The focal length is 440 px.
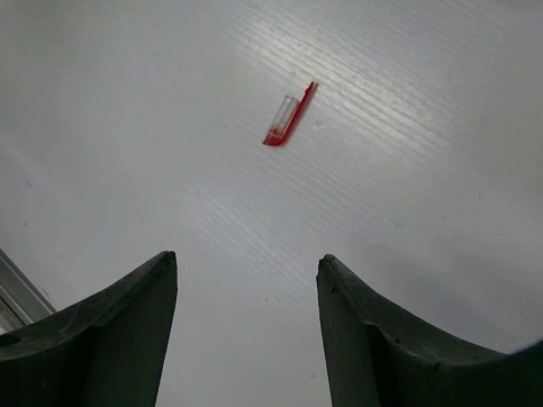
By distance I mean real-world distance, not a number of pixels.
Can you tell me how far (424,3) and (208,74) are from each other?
147 mm

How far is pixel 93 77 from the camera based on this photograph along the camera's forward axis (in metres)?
0.36

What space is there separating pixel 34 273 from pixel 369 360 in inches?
16.66

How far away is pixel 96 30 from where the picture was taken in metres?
0.35

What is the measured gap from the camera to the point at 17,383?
0.06 meters

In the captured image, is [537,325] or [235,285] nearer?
[537,325]

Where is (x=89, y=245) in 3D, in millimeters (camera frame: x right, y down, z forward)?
(-159, 37, 380)

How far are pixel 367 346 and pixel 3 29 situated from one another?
0.46m

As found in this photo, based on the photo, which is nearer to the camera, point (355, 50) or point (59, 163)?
point (355, 50)

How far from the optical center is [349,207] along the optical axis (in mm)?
277

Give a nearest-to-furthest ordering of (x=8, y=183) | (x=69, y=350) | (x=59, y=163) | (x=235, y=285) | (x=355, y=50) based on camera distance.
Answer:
(x=69, y=350)
(x=355, y=50)
(x=235, y=285)
(x=59, y=163)
(x=8, y=183)

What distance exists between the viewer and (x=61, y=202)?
39.0 cm

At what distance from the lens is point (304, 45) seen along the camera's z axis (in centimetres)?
28.0

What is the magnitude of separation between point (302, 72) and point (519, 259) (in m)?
0.17

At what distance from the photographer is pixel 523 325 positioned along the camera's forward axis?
0.24m

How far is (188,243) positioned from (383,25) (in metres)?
0.20

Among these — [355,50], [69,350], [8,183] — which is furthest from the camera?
[8,183]

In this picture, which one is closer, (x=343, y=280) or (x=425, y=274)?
(x=343, y=280)

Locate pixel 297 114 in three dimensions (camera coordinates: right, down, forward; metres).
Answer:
(0.017, -0.058, 0.286)

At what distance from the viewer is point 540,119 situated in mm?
229

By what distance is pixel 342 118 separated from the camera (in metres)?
0.27

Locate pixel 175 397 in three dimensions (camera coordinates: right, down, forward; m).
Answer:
(-0.077, 0.157, 0.354)

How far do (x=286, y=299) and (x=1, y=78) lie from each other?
34.1 centimetres
